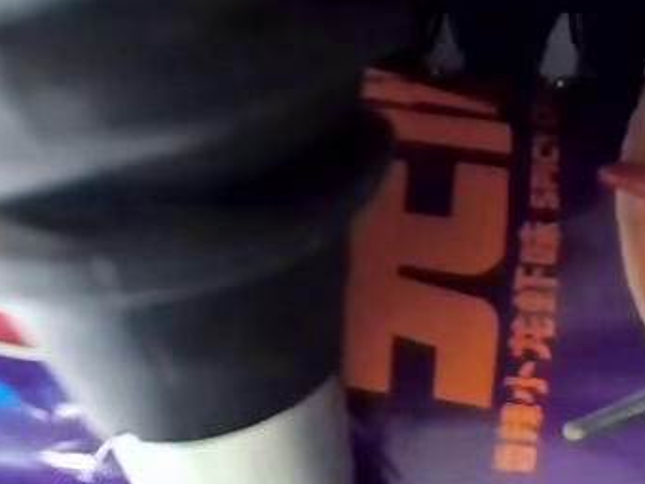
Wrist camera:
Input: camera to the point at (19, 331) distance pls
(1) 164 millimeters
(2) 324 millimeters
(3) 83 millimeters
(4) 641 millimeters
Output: 3
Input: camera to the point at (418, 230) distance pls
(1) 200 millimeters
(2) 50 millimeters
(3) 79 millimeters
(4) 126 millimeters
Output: 3
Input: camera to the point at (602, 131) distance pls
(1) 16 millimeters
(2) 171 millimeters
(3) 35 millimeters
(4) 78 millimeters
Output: 4
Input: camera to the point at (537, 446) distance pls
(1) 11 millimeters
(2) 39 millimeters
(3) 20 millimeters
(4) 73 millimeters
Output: 4
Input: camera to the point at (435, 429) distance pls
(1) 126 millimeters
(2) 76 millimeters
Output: 2
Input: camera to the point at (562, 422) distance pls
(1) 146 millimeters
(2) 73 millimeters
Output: 2
